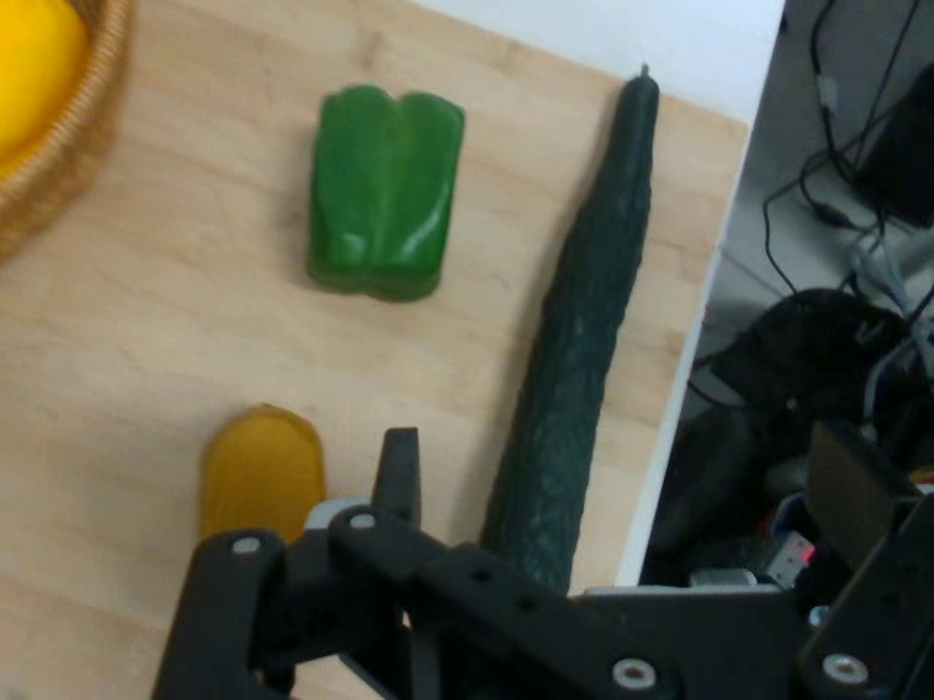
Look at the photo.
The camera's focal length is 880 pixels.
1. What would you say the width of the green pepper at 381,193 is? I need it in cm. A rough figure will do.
6
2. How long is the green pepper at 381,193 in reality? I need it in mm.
80
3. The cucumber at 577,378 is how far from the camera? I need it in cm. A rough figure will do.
36
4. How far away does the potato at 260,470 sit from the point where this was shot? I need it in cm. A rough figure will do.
32
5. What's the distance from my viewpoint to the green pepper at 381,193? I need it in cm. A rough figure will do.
35
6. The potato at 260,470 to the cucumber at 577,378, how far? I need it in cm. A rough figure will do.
13
